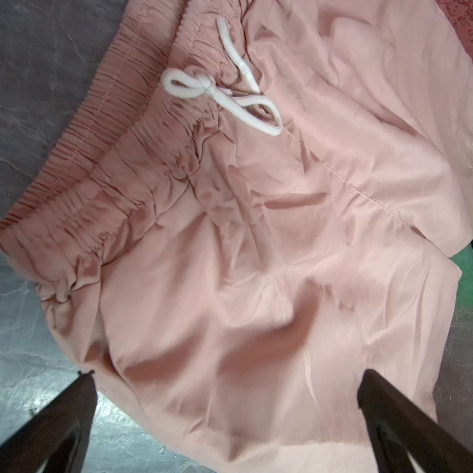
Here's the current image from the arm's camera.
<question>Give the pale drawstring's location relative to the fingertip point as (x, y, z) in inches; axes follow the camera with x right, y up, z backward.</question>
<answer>(-0.9, 5.1, -2.3)</answer>
